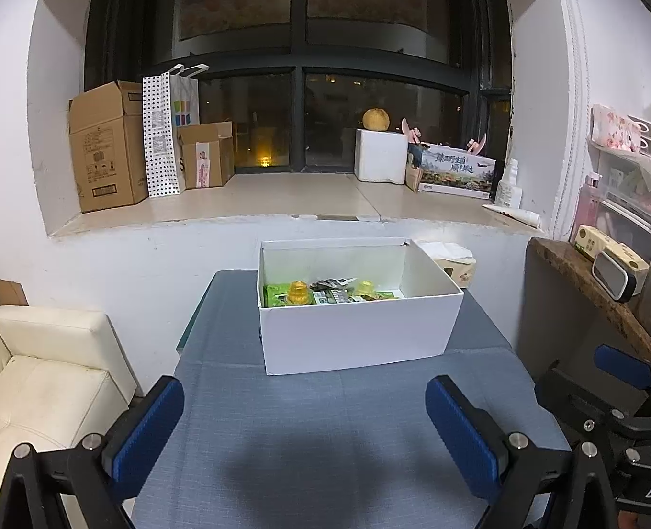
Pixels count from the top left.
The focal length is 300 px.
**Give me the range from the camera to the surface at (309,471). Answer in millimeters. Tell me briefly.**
Roughly 264 mm from the viewpoint.

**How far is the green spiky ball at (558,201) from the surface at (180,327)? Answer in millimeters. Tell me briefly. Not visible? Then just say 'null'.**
null

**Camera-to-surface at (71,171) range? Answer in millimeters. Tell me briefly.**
Around 629 mm.

